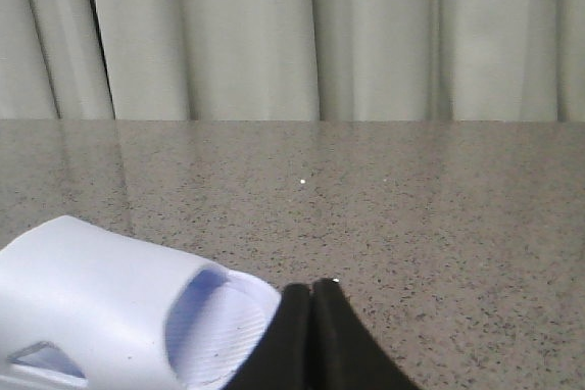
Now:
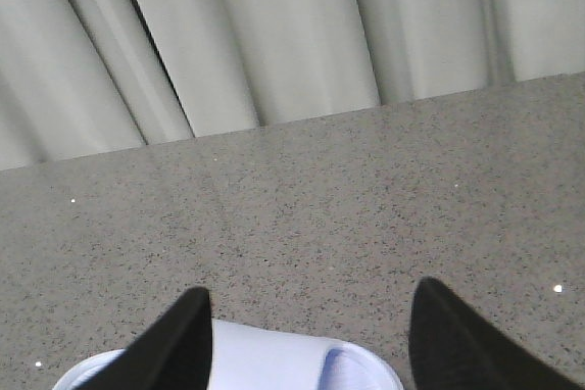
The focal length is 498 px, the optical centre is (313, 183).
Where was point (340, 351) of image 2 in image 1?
[224, 281]
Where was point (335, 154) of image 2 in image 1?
[264, 147]
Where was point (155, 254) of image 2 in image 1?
[29, 197]
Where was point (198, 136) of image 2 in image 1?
[120, 118]
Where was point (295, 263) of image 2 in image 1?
[194, 220]
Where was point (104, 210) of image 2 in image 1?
out of view
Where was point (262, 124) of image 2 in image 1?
[193, 118]
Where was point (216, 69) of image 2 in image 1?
[156, 48]
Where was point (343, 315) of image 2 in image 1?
[237, 264]
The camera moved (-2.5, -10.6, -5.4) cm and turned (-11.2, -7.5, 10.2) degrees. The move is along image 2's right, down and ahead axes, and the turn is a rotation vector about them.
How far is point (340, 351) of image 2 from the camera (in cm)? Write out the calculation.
Match in image 1: (224, 281)
Lens distortion: small
With the camera's turn undone = (224, 281) rotated by (11.2, 7.5, -10.2) degrees = (301, 190)
Parallax in y = 190 - 351 = -161 px
Pixels from centre = 190 - 183 = 7 px
Depth = (focal length * move down - pixels from centre * move ahead) / parallax = (498 * (-10.6) - 7 * (-5.4)) / (-161) = (-5278.8 - (-37.8)) / (-161) = -5241 / (-161) = 32.6 cm
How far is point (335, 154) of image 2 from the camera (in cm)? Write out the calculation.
Match in image 1: (264, 147)
Lens distortion: small
With the camera's turn undone = (264, 147) rotated by (11.2, 7.5, -10.2) degrees = (314, 51)
Parallax in y = 51 - 154 = -103 px
Pixels from centre = 51 - 183 = -132 px
Depth = (focal length * move down - pixels from centre * move ahead) / parallax = (498 * (-10.6) - (-132) * (-5.4)) / (-103) = (-5278.8 - 712.8) / (-103) = -5991.6 / (-103) = 58.2 cm
